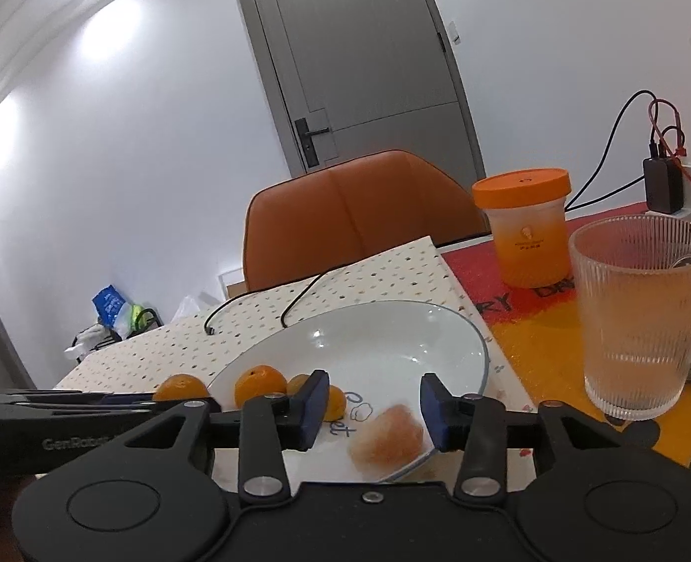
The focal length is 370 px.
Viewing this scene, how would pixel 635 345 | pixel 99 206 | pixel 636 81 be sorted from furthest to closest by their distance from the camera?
pixel 99 206 → pixel 636 81 → pixel 635 345

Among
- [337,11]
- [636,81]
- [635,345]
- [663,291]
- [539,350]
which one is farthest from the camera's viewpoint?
[337,11]

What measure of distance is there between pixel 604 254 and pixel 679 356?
79mm

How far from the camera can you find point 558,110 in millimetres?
826

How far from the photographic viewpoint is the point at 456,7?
116.3cm

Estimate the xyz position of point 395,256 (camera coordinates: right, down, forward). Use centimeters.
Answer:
(7.2, -3.5, 52.9)

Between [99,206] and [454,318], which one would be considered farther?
[99,206]

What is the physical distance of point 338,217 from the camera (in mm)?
718

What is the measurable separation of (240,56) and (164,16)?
0.55 m

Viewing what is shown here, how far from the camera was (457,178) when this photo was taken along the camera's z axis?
1629 millimetres

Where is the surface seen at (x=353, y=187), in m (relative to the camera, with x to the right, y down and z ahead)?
(0.015, -0.187, 0.729)

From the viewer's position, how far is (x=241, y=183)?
1.68 meters

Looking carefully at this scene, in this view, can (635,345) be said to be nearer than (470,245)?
Yes

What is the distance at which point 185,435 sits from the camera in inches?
2.83

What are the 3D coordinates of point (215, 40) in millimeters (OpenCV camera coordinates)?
(-651, -1156, 1442)

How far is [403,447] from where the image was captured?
18.5 cm

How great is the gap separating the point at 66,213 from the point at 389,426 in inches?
91.29

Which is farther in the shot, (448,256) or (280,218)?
(280,218)

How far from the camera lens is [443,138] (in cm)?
157.6

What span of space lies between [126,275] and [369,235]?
5.548 ft

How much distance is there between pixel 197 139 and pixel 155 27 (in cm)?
72.1

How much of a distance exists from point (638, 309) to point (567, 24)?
87.2cm

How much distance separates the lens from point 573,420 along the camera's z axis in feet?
0.24
